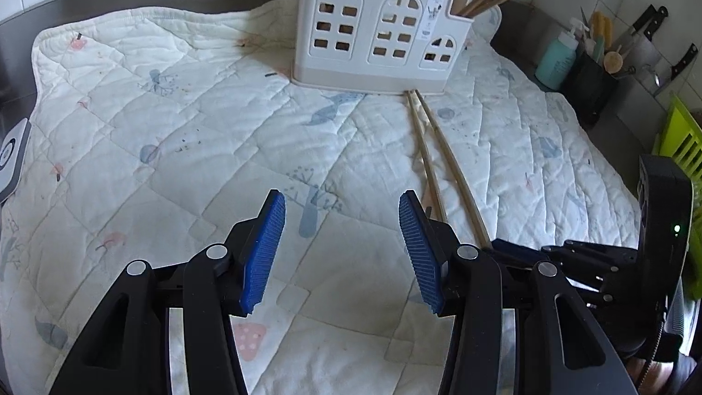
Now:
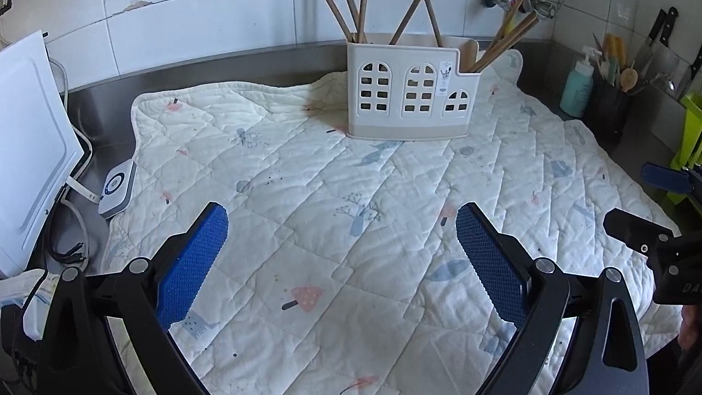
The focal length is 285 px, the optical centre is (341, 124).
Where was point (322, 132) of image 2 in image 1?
[259, 75]
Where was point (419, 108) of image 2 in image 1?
[392, 52]
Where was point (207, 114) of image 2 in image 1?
[116, 51]
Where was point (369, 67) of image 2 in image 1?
out of view
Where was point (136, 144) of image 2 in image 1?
[37, 96]
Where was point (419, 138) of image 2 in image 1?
[386, 92]
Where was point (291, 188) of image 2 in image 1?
[212, 158]
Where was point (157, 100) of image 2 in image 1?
[58, 37]
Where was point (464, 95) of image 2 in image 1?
[450, 43]
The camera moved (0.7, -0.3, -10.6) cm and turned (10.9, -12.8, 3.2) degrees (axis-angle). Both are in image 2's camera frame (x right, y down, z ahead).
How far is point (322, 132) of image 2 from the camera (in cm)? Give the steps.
Match in image 1: (259, 75)
Lens distortion: small
With the camera's turn undone = (259, 75) rotated by (-10.9, 12.8, -3.2) degrees = (325, 133)
Disparity in x = 325 − 322 = 3 px, too small to triangulate
Estimated depth ≈ 42.9 cm
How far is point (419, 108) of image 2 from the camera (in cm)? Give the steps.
Match in image 1: (392, 52)
Lens distortion: small
With the camera's turn undone = (392, 52) rotated by (-10.9, 12.8, -3.2) degrees = (456, 100)
Disparity in x = 456 − 419 = 37 px
Pixels from centre = 456 − 341 = 115 px
Depth = (focal length × move right − pixels from centre × move ahead) / disparity = (285 × 0.7 − 115 × (-10.6)) / 37 = (199.5 − (-1219)) / 37 = 1418.5 / 37 = 38.3 cm
